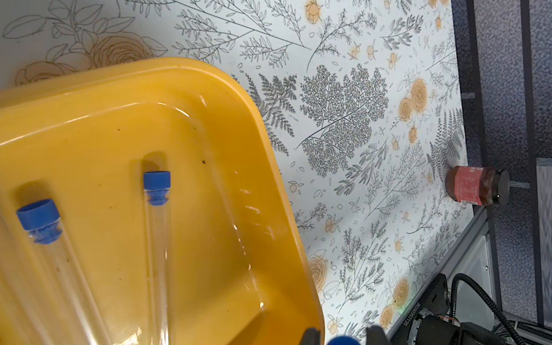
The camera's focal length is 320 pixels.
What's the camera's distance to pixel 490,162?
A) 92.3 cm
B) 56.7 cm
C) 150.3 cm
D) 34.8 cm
B

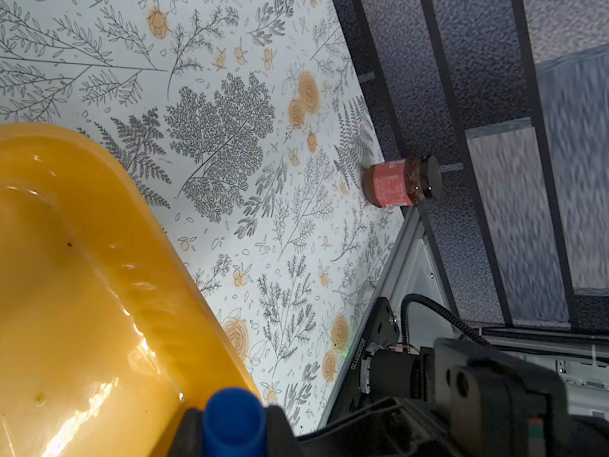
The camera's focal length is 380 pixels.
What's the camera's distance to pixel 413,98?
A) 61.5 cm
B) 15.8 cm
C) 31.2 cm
A

